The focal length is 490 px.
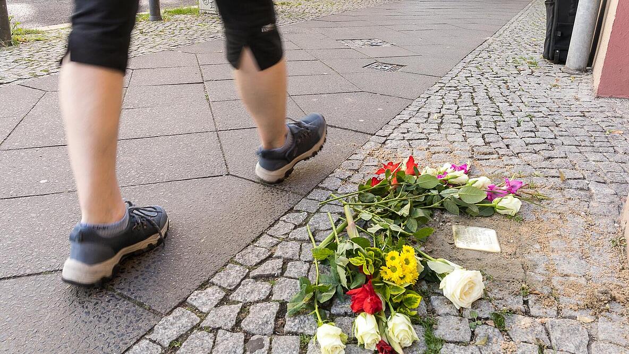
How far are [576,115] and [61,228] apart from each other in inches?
127

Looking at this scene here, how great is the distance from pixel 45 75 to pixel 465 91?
366 centimetres

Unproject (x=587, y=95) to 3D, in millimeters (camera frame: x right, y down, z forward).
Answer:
(2158, -645, 3875)

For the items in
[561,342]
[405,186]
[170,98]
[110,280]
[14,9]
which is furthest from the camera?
[14,9]

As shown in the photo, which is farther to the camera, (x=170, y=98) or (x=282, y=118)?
(x=170, y=98)

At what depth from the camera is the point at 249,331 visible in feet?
4.78

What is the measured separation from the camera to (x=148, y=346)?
141 centimetres

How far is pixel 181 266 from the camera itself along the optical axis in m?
1.75

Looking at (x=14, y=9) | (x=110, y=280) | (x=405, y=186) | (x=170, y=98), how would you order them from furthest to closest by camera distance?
(x=14, y=9)
(x=170, y=98)
(x=405, y=186)
(x=110, y=280)

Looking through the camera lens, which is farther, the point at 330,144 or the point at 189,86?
the point at 189,86

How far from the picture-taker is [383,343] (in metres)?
1.36

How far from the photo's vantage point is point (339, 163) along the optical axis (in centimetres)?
261

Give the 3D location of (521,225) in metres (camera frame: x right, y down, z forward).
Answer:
(0.84, 0.20, 2.00)

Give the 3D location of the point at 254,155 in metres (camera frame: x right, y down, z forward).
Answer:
(-0.33, -0.12, 2.71)

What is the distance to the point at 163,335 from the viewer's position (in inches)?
56.9

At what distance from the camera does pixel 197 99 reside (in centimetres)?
373

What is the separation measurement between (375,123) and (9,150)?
2.18 meters

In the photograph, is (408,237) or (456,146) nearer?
(408,237)

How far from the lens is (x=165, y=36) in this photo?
647 centimetres

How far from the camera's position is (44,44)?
19.1ft

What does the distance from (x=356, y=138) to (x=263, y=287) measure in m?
1.53

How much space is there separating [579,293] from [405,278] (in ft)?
1.94

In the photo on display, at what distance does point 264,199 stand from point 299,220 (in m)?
0.26
